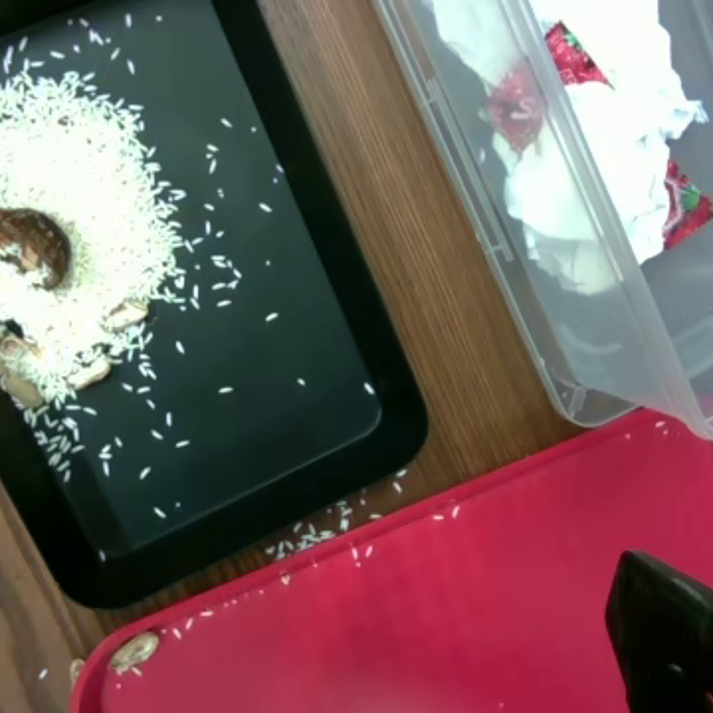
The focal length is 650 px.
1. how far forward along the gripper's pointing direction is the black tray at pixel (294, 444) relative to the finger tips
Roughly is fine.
21cm.
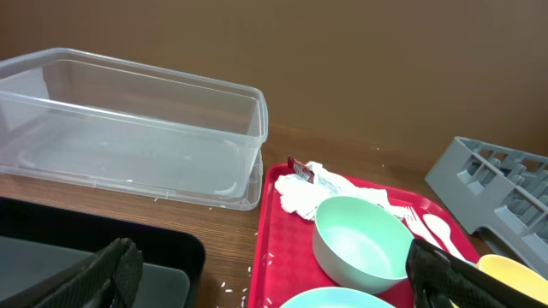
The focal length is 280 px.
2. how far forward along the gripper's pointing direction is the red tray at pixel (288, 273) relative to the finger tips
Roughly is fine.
14cm.
